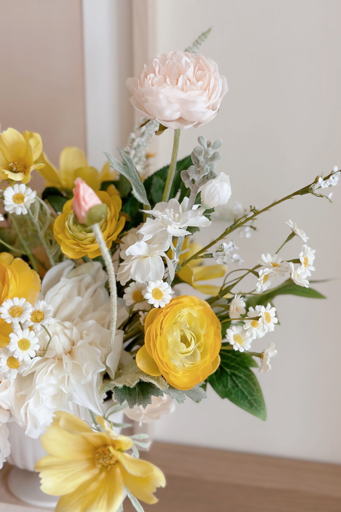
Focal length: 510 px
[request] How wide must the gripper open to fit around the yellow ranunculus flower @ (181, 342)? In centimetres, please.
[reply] 7.1 cm.
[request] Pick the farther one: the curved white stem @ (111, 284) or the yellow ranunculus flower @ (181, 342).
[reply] The yellow ranunculus flower.
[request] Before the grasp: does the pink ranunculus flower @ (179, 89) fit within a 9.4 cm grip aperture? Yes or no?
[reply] Yes.
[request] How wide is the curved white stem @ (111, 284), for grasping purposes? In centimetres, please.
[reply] 0.4 cm.
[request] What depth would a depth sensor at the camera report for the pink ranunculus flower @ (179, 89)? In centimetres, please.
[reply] 37.4 cm.
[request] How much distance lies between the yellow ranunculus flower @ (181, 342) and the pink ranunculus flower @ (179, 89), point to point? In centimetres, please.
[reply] 19.9 cm.
